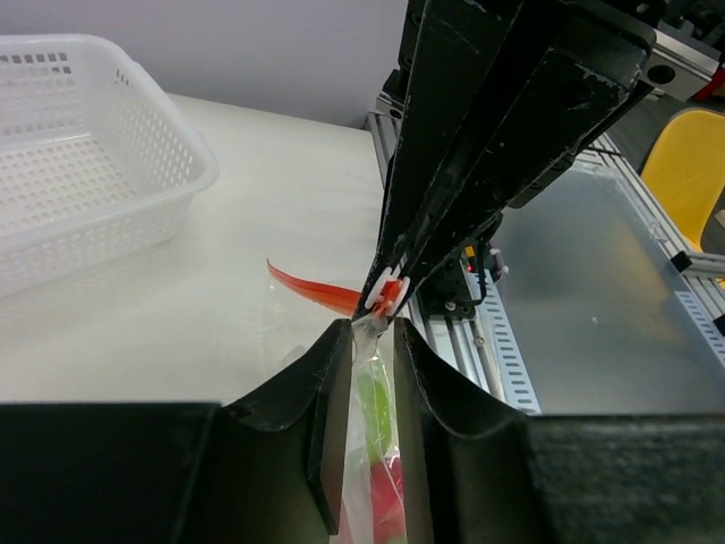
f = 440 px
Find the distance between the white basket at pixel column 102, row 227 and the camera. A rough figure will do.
About 37cm
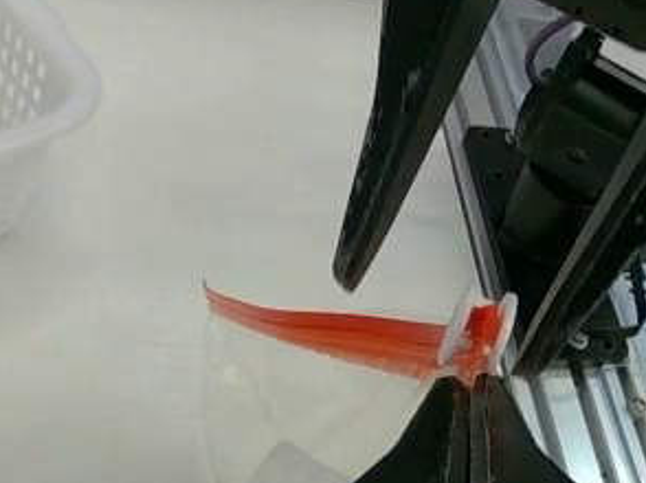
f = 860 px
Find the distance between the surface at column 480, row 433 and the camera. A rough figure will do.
About 11cm
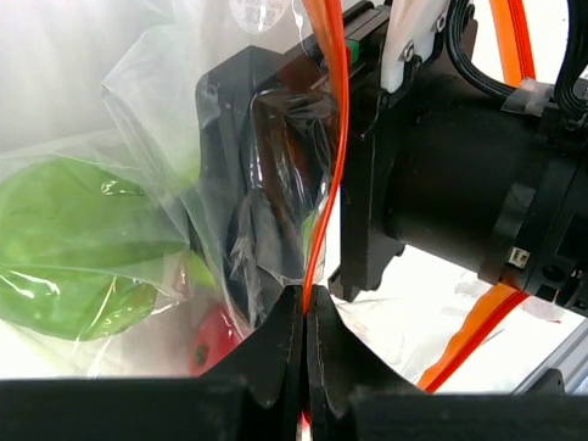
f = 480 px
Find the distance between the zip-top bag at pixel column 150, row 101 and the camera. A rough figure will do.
About 26cm
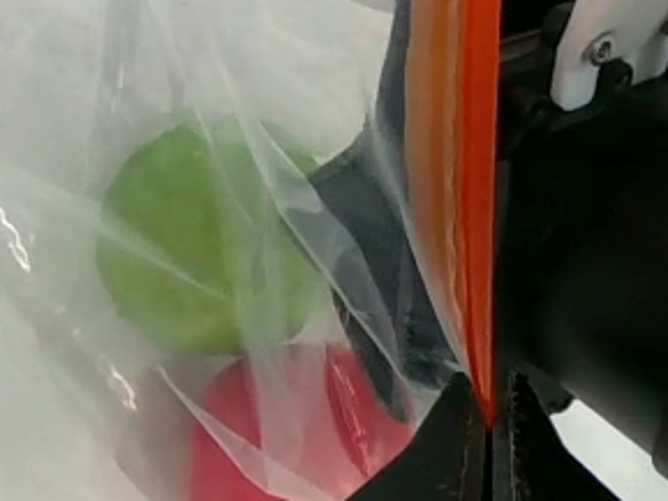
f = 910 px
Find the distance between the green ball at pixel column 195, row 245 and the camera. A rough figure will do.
About 31cm
